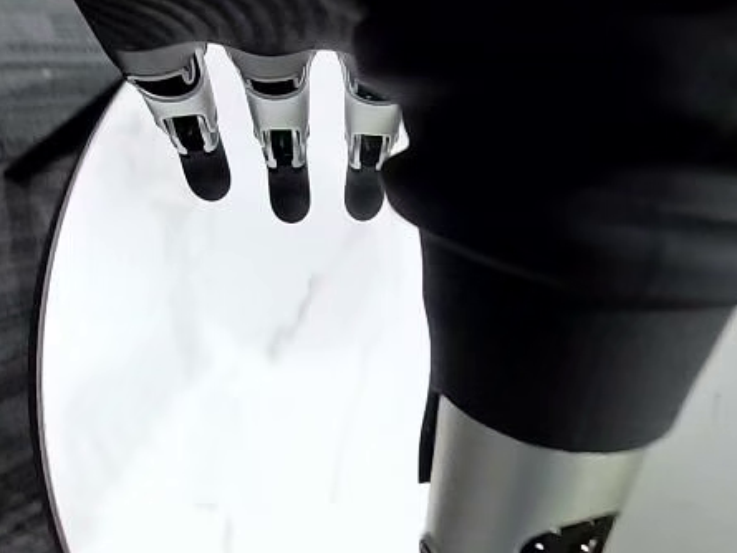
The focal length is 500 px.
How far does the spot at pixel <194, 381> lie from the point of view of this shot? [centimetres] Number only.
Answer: 28.7
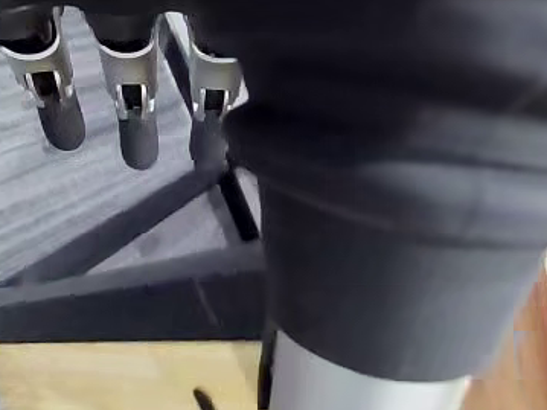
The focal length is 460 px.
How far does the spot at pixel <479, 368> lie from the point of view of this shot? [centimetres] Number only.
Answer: 6.2
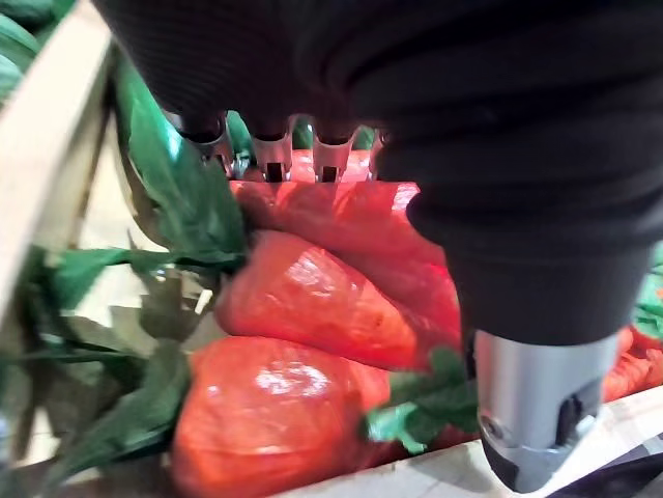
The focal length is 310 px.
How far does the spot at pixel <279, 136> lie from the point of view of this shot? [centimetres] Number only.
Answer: 12.2
